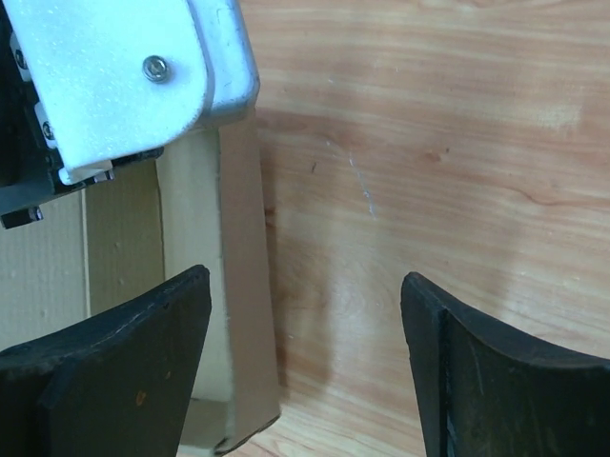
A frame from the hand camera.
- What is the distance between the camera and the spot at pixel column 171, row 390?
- Approximately 112 mm.
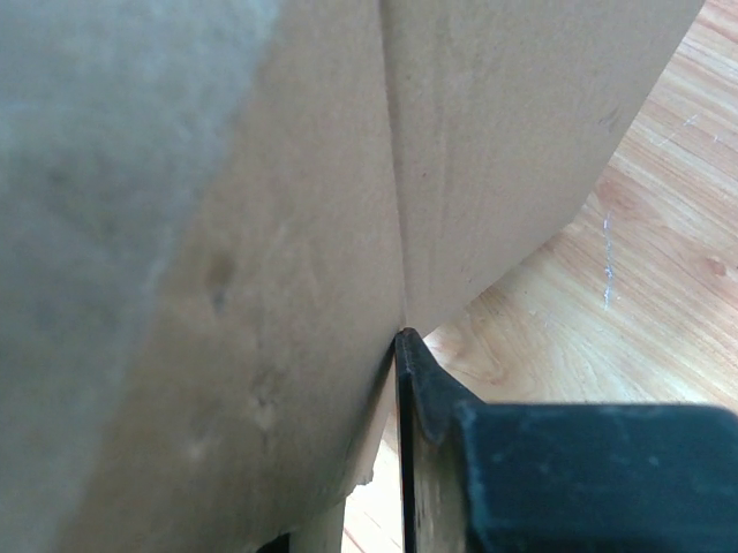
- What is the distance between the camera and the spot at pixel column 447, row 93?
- Approximately 83 mm.
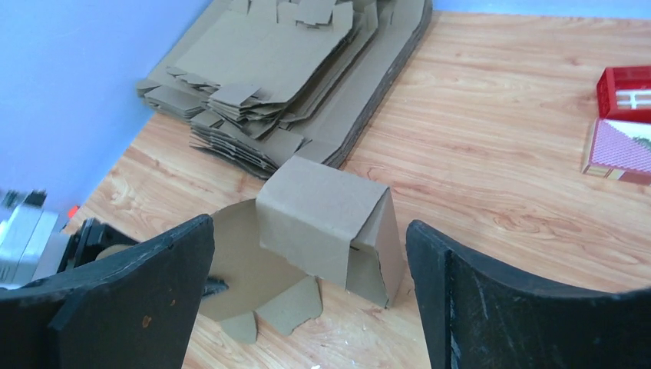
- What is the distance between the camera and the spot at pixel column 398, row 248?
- Approximately 315 mm.
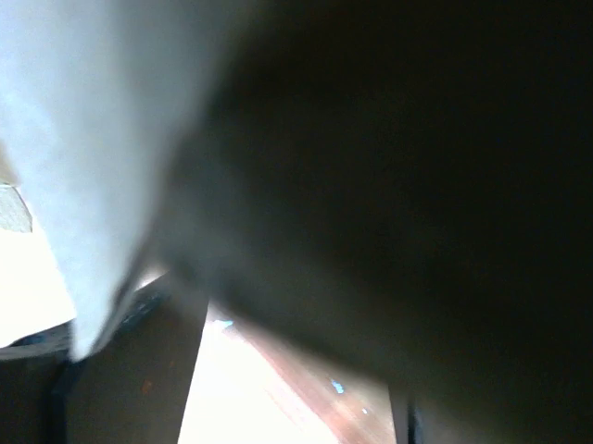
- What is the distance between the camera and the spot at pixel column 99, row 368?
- Approximately 69 mm.
